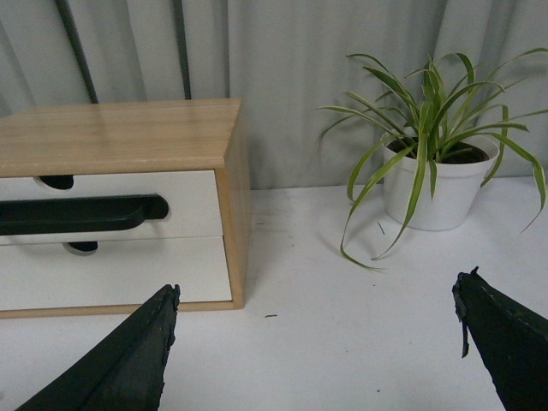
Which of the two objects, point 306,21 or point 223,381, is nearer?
point 223,381

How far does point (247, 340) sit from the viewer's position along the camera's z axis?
15.80 inches

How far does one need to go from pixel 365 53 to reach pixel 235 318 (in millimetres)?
475

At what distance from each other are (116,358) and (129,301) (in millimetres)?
395

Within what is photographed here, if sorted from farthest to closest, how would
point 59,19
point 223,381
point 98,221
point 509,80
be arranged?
point 509,80 → point 59,19 → point 223,381 → point 98,221

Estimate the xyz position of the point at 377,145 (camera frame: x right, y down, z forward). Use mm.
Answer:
(168, -104, 556)

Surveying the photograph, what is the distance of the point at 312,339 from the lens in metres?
0.399

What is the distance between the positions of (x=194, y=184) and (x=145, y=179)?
4.9cm

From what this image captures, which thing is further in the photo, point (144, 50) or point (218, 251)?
point (144, 50)

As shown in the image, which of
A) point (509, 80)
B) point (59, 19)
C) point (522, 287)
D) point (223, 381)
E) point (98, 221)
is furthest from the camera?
point (509, 80)

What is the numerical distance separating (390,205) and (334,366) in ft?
1.087

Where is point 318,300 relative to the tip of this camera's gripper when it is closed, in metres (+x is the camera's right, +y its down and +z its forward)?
(0.050, 0.098, 0.351)

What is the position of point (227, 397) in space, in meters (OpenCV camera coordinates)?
(-0.048, 0.191, 0.344)

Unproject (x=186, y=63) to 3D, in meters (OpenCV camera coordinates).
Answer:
(-0.148, -0.245, 0.570)

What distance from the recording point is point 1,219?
32.6cm

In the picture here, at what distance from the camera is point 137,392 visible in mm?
77

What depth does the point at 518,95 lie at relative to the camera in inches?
23.43

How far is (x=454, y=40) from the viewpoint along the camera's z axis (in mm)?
552

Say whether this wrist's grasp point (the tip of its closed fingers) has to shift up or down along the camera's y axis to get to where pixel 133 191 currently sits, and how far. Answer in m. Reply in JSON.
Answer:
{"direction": "up", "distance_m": 0.041}

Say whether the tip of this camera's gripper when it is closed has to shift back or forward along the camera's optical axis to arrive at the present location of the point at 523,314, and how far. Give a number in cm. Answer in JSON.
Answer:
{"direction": "back", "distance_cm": 2.2}

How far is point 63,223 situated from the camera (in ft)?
1.057

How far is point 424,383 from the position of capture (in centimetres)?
34.7

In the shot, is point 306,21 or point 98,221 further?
point 306,21

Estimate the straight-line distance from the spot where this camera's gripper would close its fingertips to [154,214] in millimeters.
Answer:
280

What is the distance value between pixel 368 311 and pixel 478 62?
463 mm

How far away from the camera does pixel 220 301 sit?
434 millimetres

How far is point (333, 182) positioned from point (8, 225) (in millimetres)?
559
